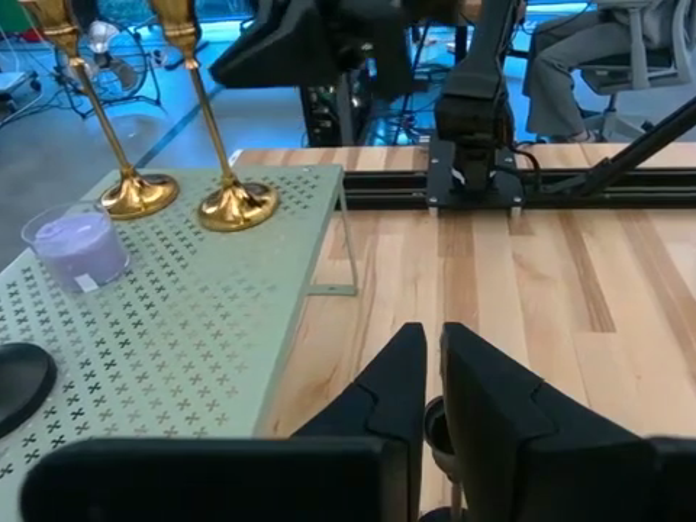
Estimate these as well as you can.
| measured fingertip distance to the small green perforated stand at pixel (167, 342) | 23.2 centimetres |
| lateral correction for the purple candle holder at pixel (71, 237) | left: 22.7 centimetres |
| approach-axis distance from the jaw tips to the purple candle holder | 20.4 centimetres |
